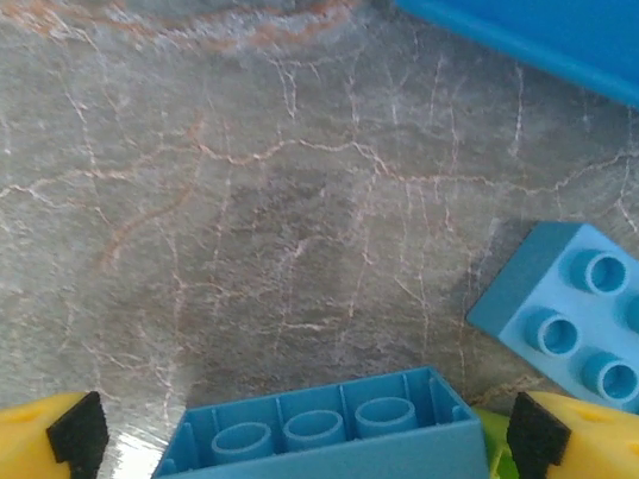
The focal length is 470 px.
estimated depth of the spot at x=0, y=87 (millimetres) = 109
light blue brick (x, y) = x=318, y=462
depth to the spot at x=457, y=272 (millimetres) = 118
